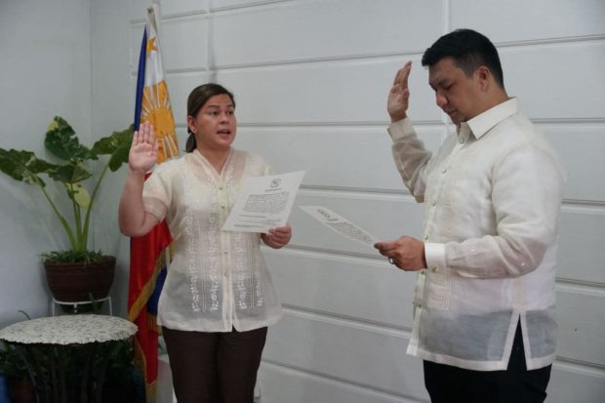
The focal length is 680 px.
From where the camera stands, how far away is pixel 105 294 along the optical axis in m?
3.95

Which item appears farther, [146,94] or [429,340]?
[146,94]

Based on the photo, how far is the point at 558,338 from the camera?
2508mm

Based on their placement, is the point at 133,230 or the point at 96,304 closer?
the point at 133,230

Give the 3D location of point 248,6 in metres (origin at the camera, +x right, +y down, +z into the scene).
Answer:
(-0.27, -0.97, 3.39)

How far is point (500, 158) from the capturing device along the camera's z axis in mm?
1606

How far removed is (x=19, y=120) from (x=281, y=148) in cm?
161

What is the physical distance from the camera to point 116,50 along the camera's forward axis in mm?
4078

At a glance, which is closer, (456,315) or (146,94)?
(456,315)

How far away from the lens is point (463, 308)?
1.67 metres

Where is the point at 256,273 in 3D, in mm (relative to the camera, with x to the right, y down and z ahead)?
(-157, 245, 2309)

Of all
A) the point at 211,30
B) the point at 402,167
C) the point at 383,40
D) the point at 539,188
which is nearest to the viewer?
the point at 539,188

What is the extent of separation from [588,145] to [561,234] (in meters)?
0.33

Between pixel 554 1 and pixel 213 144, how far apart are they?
4.37ft

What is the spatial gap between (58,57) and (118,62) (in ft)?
1.17

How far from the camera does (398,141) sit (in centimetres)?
210

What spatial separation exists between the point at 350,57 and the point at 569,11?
0.95 metres

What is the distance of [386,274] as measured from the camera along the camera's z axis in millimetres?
2967

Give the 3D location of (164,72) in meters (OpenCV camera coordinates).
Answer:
(-0.69, -0.64, 3.39)

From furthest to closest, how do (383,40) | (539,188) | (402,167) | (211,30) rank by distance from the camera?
1. (211,30)
2. (383,40)
3. (402,167)
4. (539,188)

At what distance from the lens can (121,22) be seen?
4043mm

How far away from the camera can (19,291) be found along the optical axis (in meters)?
3.90

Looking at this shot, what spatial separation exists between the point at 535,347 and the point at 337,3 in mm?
1930
